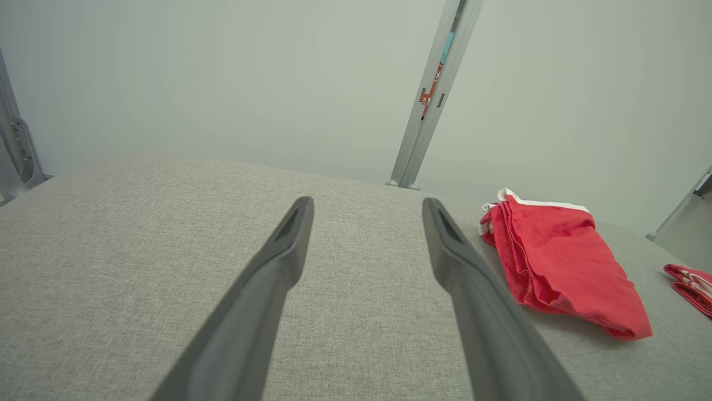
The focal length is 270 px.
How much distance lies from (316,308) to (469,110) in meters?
0.652

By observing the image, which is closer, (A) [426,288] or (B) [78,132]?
(A) [426,288]

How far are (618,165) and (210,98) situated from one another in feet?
3.844

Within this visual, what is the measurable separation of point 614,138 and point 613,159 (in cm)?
6.9

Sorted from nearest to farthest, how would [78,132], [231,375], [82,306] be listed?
[231,375]
[82,306]
[78,132]

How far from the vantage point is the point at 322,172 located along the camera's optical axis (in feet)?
2.502

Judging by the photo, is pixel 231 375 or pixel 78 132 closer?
pixel 231 375

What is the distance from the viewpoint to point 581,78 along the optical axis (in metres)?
0.671

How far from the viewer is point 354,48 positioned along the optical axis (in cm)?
61.2

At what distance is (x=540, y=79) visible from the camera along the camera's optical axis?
2.195 feet

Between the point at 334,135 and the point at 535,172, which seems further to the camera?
the point at 535,172

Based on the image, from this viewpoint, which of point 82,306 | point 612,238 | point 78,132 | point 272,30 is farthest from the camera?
point 78,132

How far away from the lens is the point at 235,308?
0.063 metres

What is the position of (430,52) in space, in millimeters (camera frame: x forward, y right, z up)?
(626, 172, 319)

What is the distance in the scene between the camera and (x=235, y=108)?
26.10 inches

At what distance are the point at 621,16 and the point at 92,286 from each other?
1042 mm

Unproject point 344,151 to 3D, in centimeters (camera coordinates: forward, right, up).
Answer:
(73.5, -3.4, 10.6)

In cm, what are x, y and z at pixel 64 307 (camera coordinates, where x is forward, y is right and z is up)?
(18.0, -20.9, -8.4)

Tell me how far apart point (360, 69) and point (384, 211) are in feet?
1.338

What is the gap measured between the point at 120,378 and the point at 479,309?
0.699ft

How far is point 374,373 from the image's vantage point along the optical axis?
0.190m

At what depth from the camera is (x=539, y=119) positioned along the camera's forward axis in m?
0.720

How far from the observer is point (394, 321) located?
0.228 metres
